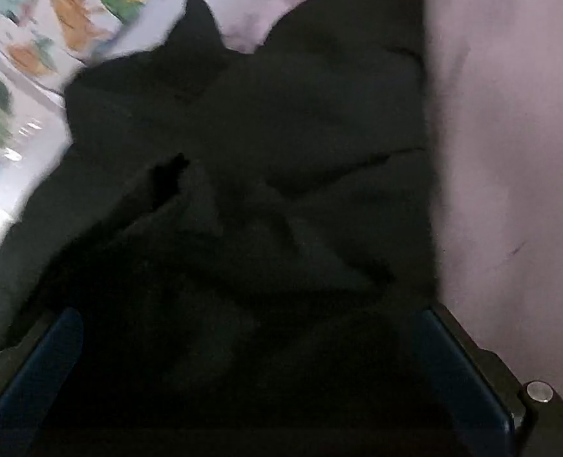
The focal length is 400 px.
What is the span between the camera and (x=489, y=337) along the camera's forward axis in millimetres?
110

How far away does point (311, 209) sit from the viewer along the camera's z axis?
0.165 m

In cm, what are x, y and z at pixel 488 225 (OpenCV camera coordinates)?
(7.1, 0.0, 12.4)

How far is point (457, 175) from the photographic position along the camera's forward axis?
0.463ft

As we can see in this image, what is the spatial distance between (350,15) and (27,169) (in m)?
0.786

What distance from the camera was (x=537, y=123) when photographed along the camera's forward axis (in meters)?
0.113

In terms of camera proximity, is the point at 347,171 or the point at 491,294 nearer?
the point at 491,294

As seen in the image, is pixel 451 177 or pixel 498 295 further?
pixel 451 177

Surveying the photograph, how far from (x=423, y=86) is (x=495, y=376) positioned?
0.452ft

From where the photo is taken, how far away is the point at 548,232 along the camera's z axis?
10.2cm

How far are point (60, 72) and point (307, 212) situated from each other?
524mm

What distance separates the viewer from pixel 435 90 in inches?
6.44

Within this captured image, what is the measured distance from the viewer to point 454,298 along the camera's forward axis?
0.127 meters

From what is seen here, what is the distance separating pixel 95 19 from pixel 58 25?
0.063 metres

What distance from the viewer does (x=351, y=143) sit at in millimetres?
164

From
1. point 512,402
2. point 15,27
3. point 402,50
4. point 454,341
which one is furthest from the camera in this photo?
point 15,27

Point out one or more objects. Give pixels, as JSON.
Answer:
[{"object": "garment", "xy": [289, 128]}]

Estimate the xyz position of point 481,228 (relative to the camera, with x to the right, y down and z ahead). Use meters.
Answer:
(0.069, 0.001, 0.126)
